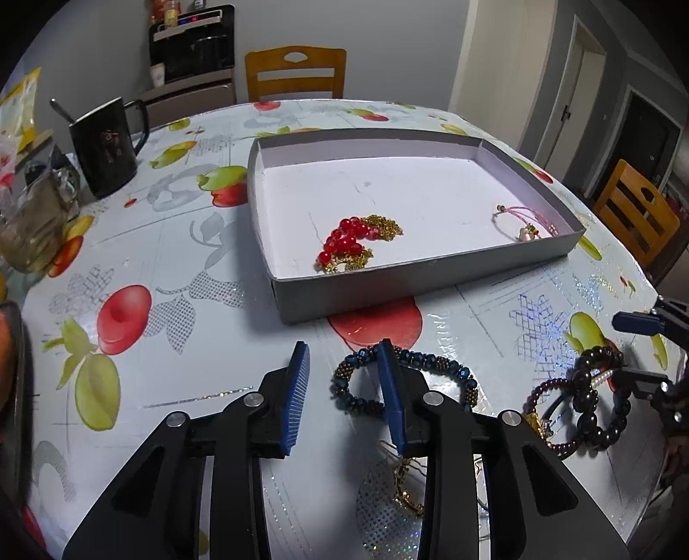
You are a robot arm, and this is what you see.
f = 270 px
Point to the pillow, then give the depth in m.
The camera can't see the pillow from here.
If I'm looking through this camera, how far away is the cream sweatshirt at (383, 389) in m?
I can't spot any cream sweatshirt.
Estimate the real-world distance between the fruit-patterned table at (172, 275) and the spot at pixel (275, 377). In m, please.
0.119 m
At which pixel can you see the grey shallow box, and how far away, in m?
(386, 281), 0.132 m
